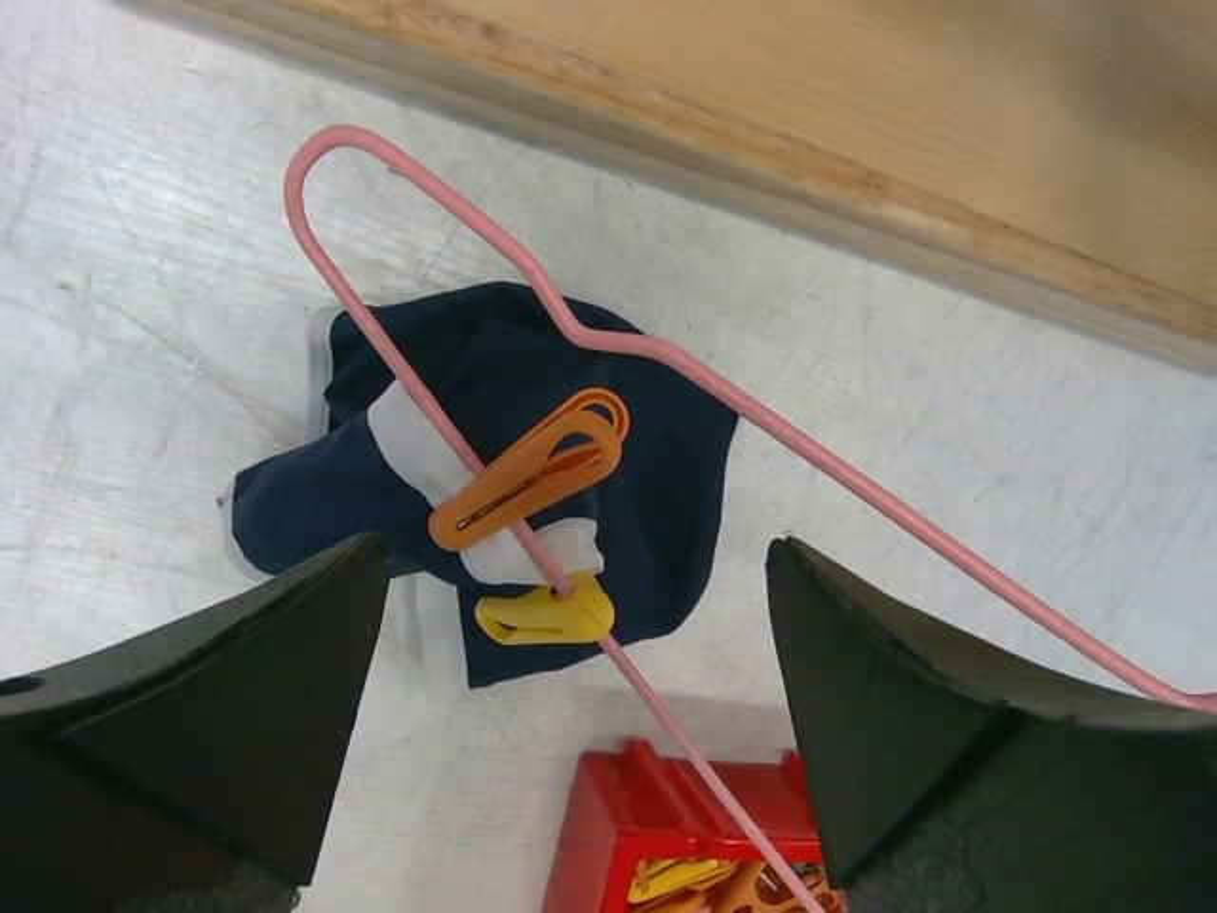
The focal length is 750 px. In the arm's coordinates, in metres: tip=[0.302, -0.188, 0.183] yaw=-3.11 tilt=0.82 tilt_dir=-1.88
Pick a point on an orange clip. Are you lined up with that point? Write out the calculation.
Orange clip: pixel (535, 474)
Where the gripper would land if lowered vertically: (535, 515)
Gap right in the image ≈ -0.001 m
Gap up in the image ≈ 0.011 m
Image right, in the arm's axes = (cos(yaw), sin(yaw)) = (cos(-3.11), sin(-3.11)) = (-1.000, -0.032)
Image up, in the arm's axes = (-sin(yaw), cos(yaw)) = (0.032, -1.000)
Move = gap right × image right + gap up × image up = -0.001 × (-1.000, -0.032) + 0.011 × (0.032, -1.000) = (0.001, -0.011) m
Target = tip + move = (0.302, -0.188) + (0.001, -0.011) = (0.303, -0.199) m
Length of the move = √(0.001² + (-0.011)²) = 0.011 m
Lined up (within 0.02 m)? 0.011 < 0.02, so yes
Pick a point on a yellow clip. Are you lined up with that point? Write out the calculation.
Yellow clip: pixel (542, 617)
Where the gripper would land if lowered vertically: (535, 515)
Gap right in the image ≈ 0.007 m
Gap up in the image ≈ -0.033 m
Image right, in the arm's axes = (cos(yaw), sin(yaw)) = (cos(-3.11), sin(-3.11)) = (-1.000, -0.032)
Image up, in the arm's axes = (-sin(yaw), cos(yaw)) = (0.032, -1.000)
Move = gap right × image right + gap up × image up = 0.007 × (-1.000, -0.032) + (-0.033) × (0.032, -1.000) = (-0.008, 0.033) m
Target = tip + move = (0.302, -0.188) + (-0.008, 0.033) = (0.294, -0.155) m
Length of the move = √((-0.008)² + 0.033²) = 0.034 m
Lined up (within 0.02 m)? 0.034 ≥ 0.02, so no
